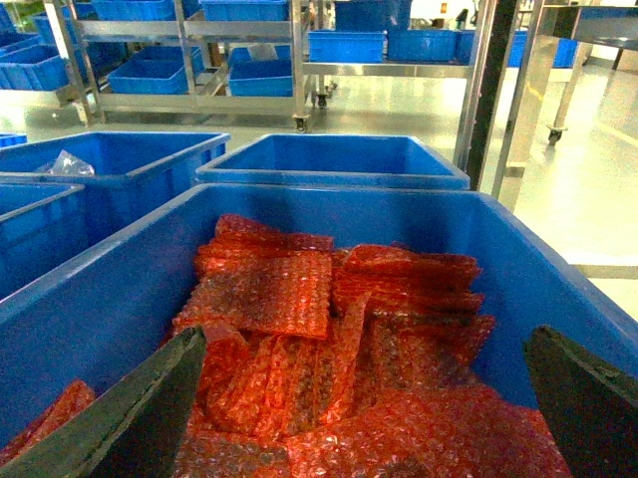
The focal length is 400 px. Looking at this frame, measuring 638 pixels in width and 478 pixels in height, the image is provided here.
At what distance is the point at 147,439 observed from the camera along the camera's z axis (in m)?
0.074

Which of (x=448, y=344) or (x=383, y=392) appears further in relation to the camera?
(x=448, y=344)

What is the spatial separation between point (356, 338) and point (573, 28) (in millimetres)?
597

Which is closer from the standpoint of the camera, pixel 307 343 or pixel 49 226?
pixel 307 343

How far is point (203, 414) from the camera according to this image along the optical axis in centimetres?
25.0

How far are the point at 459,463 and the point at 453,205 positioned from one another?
0.323m

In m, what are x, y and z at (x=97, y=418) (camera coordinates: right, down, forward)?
(-0.039, 0.029, 0.067)

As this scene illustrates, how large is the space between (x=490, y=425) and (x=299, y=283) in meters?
0.207

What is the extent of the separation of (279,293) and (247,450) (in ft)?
0.542

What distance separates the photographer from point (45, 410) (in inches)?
9.07

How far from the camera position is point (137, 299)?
0.327 m

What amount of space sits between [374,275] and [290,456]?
0.209 metres

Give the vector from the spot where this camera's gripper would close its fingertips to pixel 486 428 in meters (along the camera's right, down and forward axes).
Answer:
(0.081, 0.077, 0.118)

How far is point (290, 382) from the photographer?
0.284 m

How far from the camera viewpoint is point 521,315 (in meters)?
0.316

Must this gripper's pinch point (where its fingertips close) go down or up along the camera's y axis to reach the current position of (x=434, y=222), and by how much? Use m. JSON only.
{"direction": "up", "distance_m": 0.053}

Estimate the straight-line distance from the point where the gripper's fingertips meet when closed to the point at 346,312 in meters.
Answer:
0.256

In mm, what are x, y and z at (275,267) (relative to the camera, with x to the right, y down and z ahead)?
(-50, 20, 406)

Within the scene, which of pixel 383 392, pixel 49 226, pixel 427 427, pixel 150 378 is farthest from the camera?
pixel 49 226

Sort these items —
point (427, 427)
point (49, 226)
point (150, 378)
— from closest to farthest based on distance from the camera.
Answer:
point (150, 378) < point (427, 427) < point (49, 226)

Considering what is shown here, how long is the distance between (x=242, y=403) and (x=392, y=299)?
0.180 metres

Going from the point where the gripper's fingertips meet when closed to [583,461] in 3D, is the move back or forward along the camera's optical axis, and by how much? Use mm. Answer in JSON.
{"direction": "back", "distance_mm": 19}

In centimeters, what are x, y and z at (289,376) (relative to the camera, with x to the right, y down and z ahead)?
(-2.6, 9.4, 28.9)

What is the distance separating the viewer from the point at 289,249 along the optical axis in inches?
17.45

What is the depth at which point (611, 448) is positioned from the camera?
2.96 inches

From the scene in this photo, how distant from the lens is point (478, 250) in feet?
1.403

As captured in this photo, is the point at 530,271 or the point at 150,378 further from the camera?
the point at 530,271
